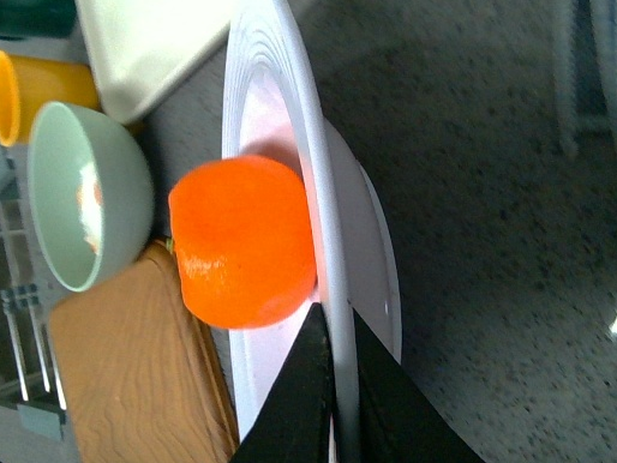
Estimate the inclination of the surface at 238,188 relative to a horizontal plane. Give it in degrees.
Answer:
52°
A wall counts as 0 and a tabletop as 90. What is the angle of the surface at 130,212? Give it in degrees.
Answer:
19°
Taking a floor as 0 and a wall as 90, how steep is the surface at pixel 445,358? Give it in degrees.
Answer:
0°
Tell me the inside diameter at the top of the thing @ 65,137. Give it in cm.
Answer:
12.6cm
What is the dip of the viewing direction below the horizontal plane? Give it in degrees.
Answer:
46°
